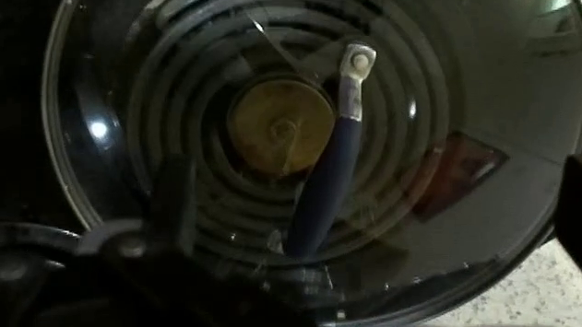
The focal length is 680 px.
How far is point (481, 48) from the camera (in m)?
0.38
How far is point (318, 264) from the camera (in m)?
0.43
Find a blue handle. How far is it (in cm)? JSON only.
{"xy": [325, 189], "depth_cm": 30.4}
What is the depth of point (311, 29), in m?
0.37
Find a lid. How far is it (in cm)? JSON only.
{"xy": [320, 80], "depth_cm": 37.9}
